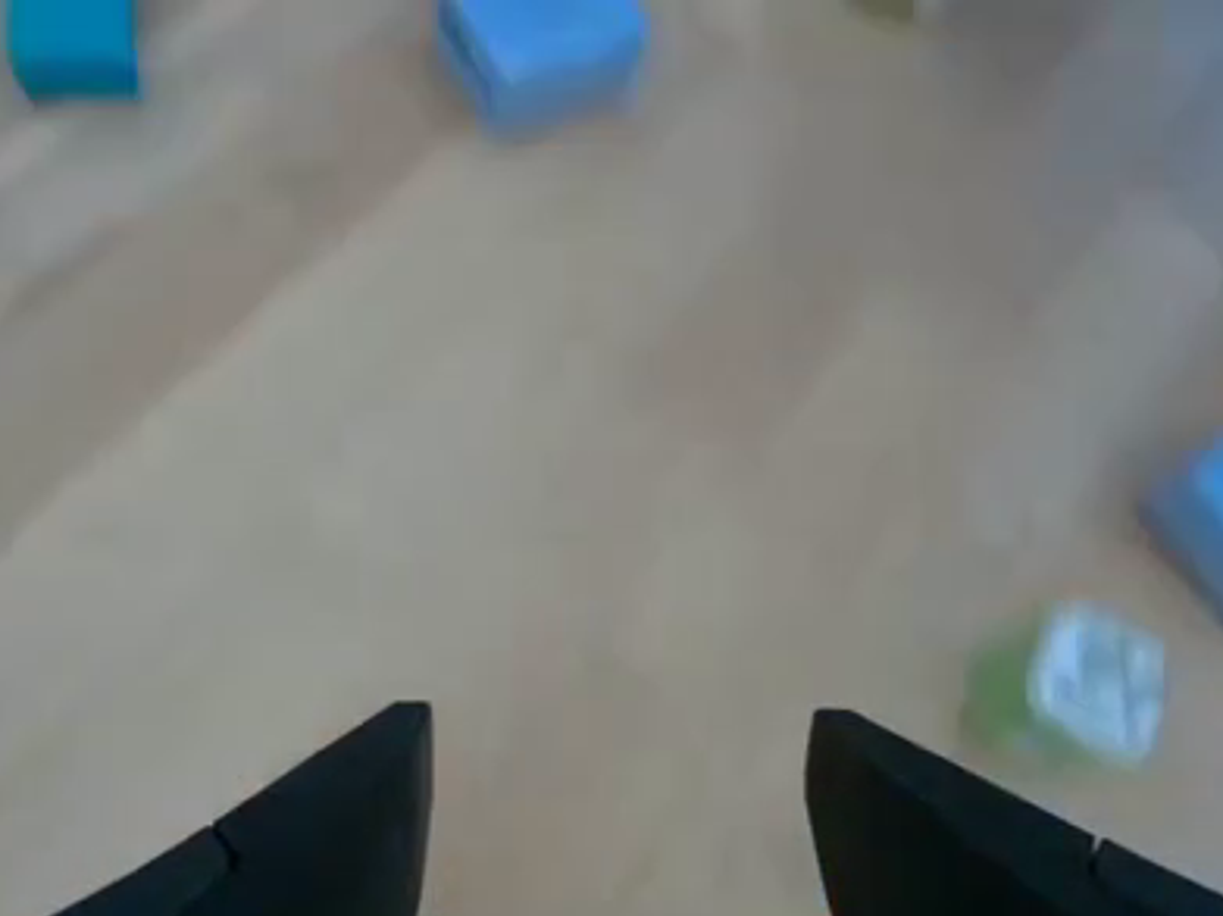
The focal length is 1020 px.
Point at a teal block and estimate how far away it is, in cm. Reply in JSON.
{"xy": [79, 64], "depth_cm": 30.2}
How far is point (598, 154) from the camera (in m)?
0.337
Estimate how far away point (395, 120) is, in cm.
32.9
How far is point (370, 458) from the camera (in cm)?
29.2
